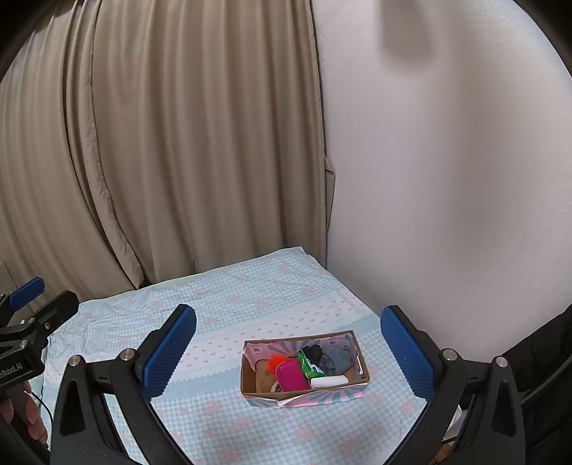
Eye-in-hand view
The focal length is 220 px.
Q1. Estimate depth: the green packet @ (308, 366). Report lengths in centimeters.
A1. 55.2 centimeters

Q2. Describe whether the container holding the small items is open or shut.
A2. open

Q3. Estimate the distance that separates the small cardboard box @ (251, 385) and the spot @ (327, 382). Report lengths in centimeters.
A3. 21.4 centimeters

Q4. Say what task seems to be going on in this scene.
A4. picking or sorting small items with grippers

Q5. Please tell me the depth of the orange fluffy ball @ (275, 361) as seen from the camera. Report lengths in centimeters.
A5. 58.3 centimeters

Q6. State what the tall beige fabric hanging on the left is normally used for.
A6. covering a window

